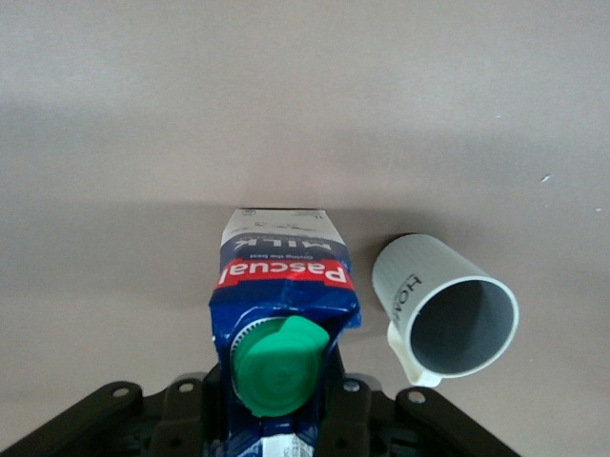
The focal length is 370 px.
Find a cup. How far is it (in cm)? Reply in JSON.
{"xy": [477, 326], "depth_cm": 28.0}
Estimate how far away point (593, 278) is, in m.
0.36
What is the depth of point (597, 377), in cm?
40.2
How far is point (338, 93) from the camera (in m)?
0.28
